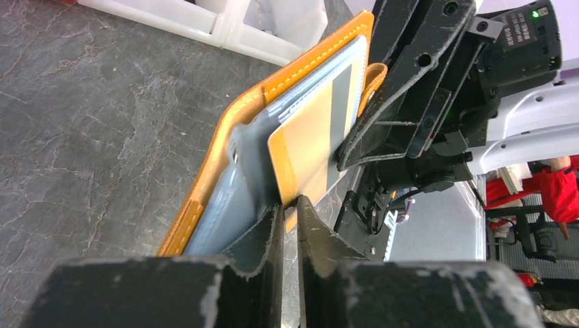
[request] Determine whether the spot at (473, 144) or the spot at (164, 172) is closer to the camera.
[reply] The spot at (164, 172)
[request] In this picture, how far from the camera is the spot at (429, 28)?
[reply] 170 mm
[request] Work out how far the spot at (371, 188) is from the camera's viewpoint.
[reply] 471 mm
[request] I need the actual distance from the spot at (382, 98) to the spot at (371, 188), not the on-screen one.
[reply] 327 mm
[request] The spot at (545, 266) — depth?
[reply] 3286 mm
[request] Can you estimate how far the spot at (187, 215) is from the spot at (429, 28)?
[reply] 167 mm
